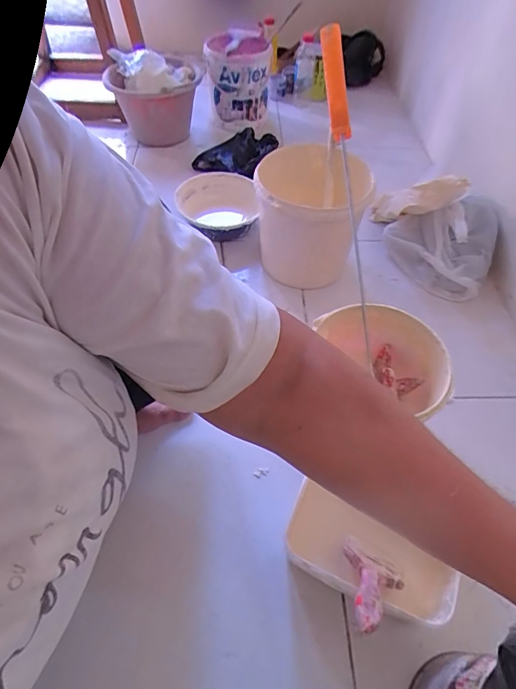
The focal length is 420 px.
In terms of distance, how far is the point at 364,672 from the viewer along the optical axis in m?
0.475

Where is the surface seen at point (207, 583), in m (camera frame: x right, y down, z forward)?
(-0.065, 0.305, 0.530)

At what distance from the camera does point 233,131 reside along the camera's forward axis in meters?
1.100

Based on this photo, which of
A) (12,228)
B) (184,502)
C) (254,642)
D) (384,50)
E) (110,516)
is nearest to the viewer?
(12,228)

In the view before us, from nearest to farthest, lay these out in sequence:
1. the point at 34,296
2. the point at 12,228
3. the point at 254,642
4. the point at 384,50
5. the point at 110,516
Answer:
the point at 12,228 → the point at 34,296 → the point at 110,516 → the point at 254,642 → the point at 384,50

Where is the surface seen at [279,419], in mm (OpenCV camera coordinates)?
(15, 52, 285)

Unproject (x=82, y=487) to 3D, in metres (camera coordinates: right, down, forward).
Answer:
(-0.101, 0.082, 0.239)

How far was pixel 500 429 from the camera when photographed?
65.8 cm

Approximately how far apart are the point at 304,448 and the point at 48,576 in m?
0.166

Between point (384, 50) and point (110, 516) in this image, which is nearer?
point (110, 516)

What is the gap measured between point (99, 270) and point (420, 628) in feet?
1.833

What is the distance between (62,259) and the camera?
203 mm

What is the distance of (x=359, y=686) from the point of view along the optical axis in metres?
0.467

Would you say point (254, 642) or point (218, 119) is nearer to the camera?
point (254, 642)

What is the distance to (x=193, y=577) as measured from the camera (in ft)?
1.750

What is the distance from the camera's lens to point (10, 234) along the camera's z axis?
0.182m

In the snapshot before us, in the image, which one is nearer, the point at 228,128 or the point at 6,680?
the point at 6,680

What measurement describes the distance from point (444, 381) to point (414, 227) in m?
0.420

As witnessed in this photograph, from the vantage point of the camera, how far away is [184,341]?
0.237 metres

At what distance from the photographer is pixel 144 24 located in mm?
1164

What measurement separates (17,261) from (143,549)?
473 millimetres

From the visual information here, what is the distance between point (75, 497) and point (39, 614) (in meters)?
0.060

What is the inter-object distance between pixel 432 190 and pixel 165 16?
0.901 metres
